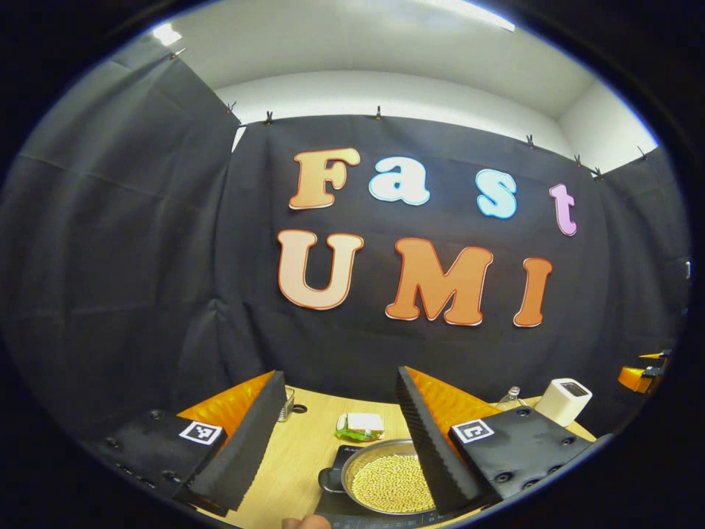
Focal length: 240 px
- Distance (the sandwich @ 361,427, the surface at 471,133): 130.1 centimeters
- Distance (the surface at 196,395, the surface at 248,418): 88.9 centimeters
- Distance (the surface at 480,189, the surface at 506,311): 52.1 centimeters
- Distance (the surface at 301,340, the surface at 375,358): 28.8 centimeters
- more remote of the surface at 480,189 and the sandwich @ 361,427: The surface at 480,189
